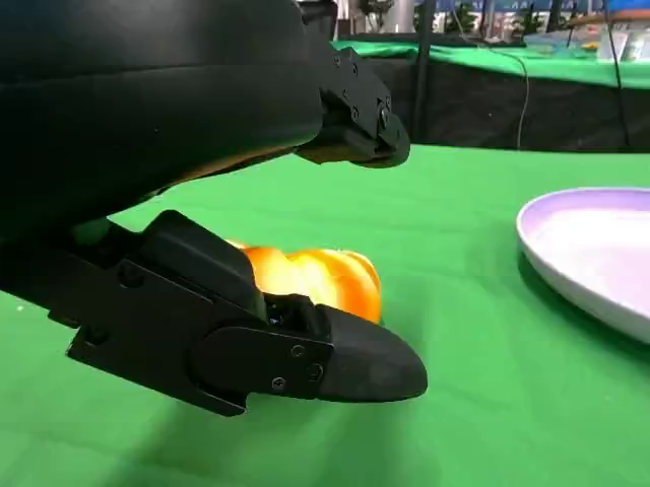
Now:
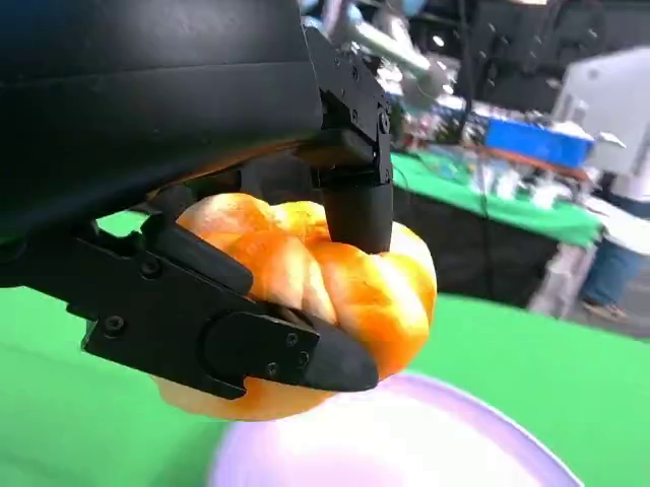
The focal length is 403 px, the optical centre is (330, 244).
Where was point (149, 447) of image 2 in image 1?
[439, 255]
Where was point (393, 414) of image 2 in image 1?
[621, 221]
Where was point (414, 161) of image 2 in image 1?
[521, 49]
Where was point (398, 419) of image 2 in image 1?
[627, 224]
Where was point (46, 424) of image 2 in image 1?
[358, 249]
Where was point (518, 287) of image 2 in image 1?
out of view
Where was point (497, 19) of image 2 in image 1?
out of view
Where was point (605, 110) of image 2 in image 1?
out of view
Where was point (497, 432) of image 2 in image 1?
out of view
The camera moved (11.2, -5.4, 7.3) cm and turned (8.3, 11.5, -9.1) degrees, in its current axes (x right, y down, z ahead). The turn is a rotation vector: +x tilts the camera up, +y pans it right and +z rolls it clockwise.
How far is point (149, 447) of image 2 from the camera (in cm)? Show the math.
Match in image 1: (439, 255)
Lens distortion: small
Corrected for the turn = (439, 255) rotated by (-8.3, -11.5, 9.1) degrees = (349, 323)
Shift in x = 349 − 149 = 200 px
Pixels from centre = 349 − 330 = 19 px
Depth = (focal length × move right − pixels from centre × move ahead) ÷ shift = (403 × 11.2 − 19 × 7.3) ÷ 200 = (4513.6 − 138.7) ÷ 200 = 4374.9 ÷ 200 = 21.9 cm
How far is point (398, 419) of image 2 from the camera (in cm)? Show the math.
Match in image 1: (627, 224)
Lens distortion: small
Corrected for the turn = (627, 224) rotated by (-8.3, -11.5, 9.1) degrees = (515, 318)
Shift in x = 515 − 398 = 117 px
Pixels from centre = 515 − 330 = 185 px
Depth = (focal length × move right − pixels from centre × move ahead) ÷ shift = (403 × 11.2 − 185 × 7.3) ÷ 117 = (4513.6 − 1350.5) ÷ 117 = 3163.1 ÷ 117 = 27.0 cm
